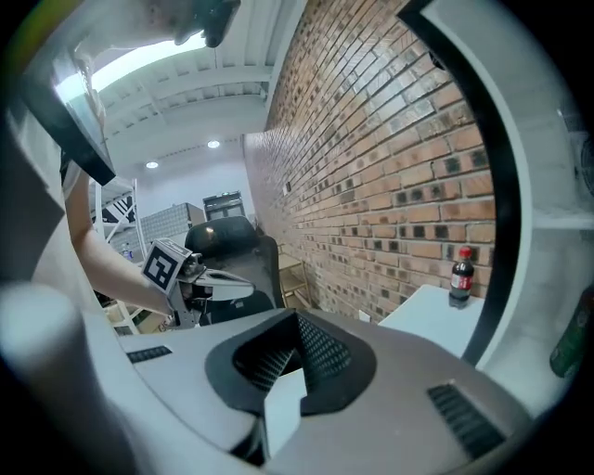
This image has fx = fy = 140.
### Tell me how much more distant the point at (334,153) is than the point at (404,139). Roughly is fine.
approximately 33 centimeters

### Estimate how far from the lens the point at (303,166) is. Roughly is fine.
approximately 99 centimeters

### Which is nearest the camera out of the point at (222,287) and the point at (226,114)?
the point at (222,287)

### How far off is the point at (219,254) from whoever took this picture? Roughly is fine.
approximately 60 centimeters

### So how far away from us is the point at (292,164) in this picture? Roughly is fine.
approximately 116 centimeters

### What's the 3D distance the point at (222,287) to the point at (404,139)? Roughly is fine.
approximately 62 centimeters

